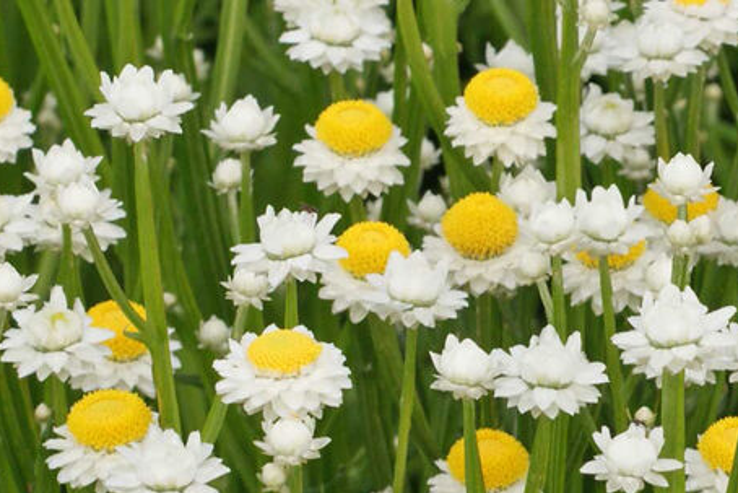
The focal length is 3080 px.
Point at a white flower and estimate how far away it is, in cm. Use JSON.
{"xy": [550, 375], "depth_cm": 38.3}
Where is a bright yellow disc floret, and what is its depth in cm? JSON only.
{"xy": [727, 445], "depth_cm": 40.6}
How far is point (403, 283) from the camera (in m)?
0.392
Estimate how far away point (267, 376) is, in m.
0.392
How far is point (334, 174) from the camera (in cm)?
44.3
